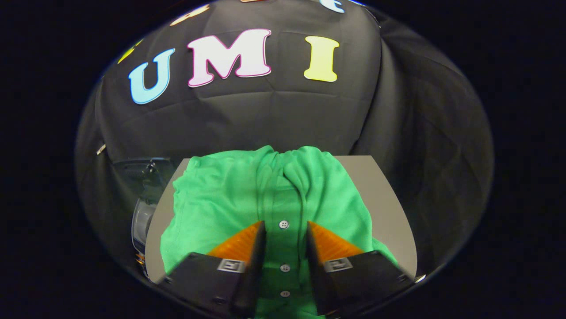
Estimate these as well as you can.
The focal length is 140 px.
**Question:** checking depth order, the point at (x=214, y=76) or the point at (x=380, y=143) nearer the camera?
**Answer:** the point at (x=214, y=76)

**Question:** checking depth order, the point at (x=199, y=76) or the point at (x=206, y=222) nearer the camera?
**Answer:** the point at (x=206, y=222)

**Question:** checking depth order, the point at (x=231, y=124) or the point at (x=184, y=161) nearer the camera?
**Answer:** the point at (x=184, y=161)

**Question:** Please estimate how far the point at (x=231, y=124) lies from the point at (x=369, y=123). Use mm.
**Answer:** 691 millimetres

